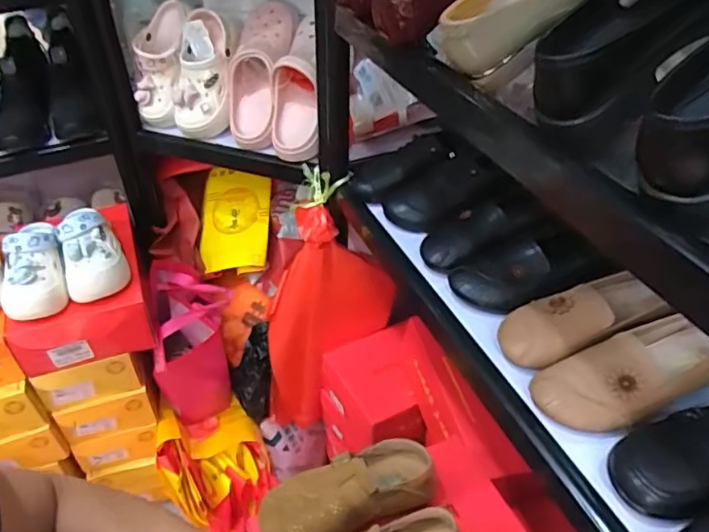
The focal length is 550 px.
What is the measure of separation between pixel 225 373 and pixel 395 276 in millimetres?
418

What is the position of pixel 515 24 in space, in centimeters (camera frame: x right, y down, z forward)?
(14.4, -21.9, 52.7)

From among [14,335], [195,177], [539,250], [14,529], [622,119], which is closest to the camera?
[14,529]

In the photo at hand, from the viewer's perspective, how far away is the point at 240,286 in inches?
46.54

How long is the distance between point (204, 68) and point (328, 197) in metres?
0.32

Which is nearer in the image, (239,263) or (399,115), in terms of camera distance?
(399,115)

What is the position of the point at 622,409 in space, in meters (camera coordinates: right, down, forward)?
(0.265, 0.144, 0.580)

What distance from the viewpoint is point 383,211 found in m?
0.85

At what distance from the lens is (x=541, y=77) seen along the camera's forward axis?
0.44 metres

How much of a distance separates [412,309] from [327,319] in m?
0.17

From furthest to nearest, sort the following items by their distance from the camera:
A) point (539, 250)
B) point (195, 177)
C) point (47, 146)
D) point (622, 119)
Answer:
point (195, 177) → point (47, 146) → point (539, 250) → point (622, 119)

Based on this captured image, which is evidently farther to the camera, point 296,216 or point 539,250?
point 296,216

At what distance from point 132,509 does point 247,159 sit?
76.1cm

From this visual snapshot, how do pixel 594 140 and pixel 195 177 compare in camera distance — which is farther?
pixel 195 177

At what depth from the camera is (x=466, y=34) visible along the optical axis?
0.52 meters

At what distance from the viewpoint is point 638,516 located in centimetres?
52.7

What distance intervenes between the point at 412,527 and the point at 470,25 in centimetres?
53.4

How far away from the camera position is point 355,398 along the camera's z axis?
1052 mm

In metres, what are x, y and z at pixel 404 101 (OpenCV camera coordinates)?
(0.082, -0.279, 0.956)

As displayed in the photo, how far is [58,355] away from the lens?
0.93 meters

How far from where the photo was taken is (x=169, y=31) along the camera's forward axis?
1.07m

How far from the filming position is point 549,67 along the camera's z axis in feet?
1.40

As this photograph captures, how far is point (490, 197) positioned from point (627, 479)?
1.354 feet
